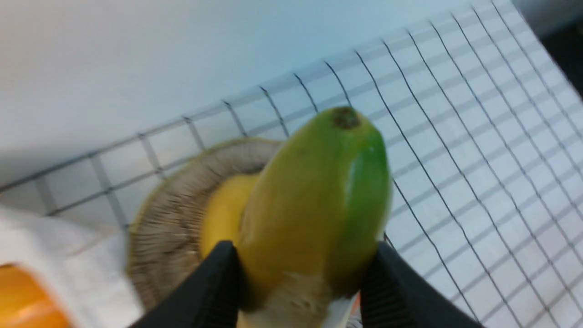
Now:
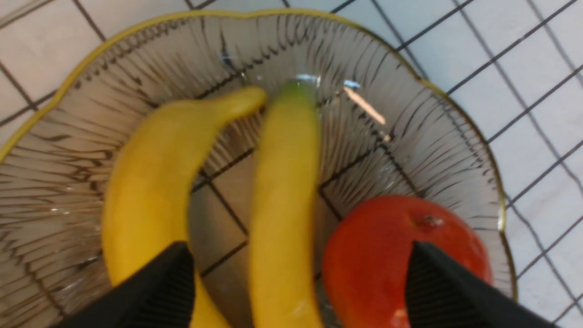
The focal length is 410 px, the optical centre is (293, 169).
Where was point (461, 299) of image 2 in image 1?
on the gripper
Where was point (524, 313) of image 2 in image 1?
on the gripper
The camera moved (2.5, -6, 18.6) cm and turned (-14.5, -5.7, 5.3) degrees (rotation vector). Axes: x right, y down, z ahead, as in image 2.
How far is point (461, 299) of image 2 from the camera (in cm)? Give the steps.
In image 1: it moves with the camera, so can't triangulate
Estimated depth ≈ 8.6 cm
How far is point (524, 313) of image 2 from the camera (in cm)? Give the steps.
In image 1: it moves with the camera, so can't triangulate
Estimated depth ≈ 7.9 cm
